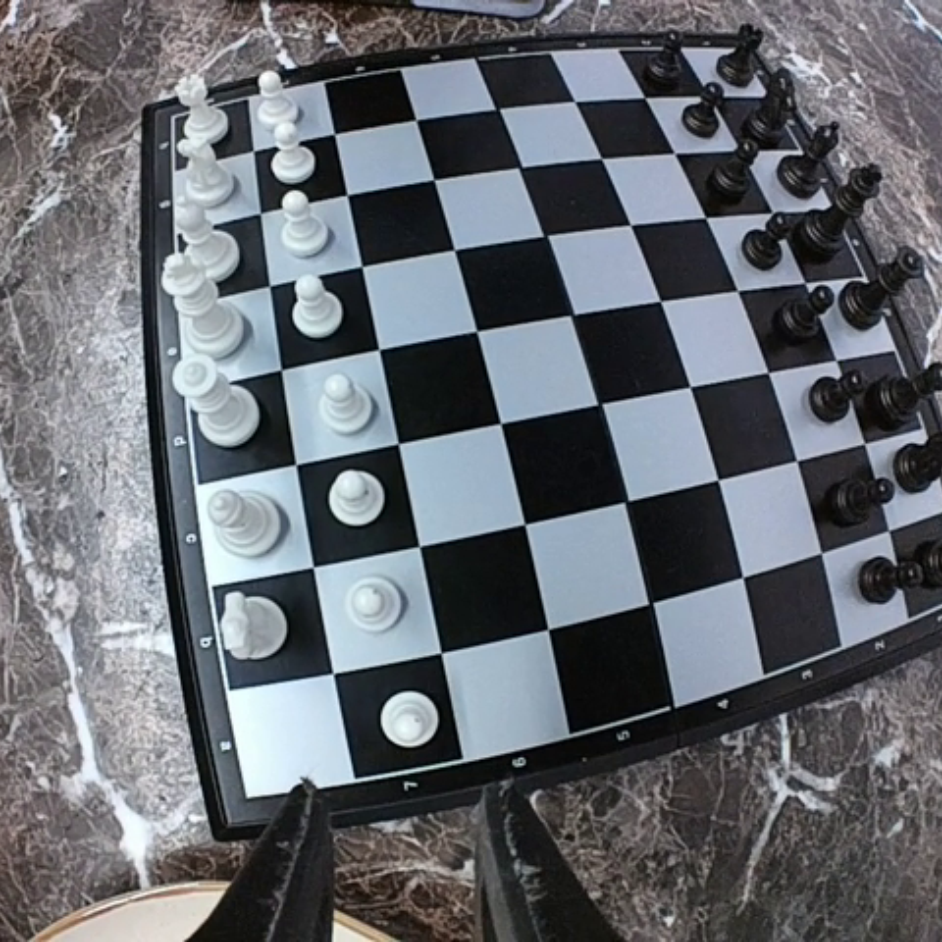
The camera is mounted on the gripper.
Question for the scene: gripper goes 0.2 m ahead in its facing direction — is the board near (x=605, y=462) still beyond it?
no
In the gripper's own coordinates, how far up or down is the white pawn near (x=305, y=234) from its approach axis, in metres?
It's 0.067 m up.
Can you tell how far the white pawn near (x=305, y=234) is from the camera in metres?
Somewhere near 0.212 m.
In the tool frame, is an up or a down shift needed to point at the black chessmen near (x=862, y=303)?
Go up.
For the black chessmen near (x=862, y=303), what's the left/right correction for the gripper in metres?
Probably 0.165 m to the right.
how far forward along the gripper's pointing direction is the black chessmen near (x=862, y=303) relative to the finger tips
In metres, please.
Around 0.145 m forward.
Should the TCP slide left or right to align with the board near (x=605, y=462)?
Confirmed: right.
